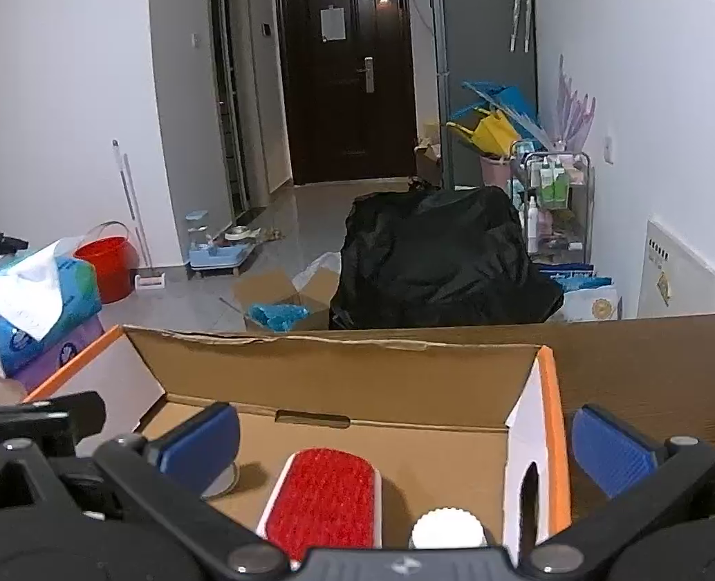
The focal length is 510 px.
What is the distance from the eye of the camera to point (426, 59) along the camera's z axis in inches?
162.73

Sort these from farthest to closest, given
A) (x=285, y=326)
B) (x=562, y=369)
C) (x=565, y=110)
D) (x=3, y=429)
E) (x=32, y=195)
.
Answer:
(x=32, y=195)
(x=565, y=110)
(x=285, y=326)
(x=562, y=369)
(x=3, y=429)

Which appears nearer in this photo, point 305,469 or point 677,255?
point 305,469

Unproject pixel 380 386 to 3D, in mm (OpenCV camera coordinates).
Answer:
(15, 65, 345)

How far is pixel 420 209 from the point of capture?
4.692 ft

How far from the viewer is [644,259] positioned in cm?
124.9

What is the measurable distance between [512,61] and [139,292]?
2425mm

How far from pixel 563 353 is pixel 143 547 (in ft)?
1.366

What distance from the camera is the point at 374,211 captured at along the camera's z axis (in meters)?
1.421

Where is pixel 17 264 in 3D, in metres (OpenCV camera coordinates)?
(-0.307, -0.022, 0.389)

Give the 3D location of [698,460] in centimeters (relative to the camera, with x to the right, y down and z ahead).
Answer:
(5.9, 3.0, 7.2)

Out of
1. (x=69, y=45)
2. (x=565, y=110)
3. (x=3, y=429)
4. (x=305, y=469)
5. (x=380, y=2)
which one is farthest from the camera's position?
(x=380, y=2)

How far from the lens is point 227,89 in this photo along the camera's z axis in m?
3.422

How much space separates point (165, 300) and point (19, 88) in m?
1.589

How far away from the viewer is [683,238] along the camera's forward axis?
1.036 metres

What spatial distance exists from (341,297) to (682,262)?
0.811m

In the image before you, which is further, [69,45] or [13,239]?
[69,45]

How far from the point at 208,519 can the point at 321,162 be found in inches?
185.22

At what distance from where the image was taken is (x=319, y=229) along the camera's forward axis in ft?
11.132

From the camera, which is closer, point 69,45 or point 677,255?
point 677,255

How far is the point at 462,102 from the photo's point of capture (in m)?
2.628

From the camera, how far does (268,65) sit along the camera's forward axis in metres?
4.077

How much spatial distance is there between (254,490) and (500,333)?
0.264 m
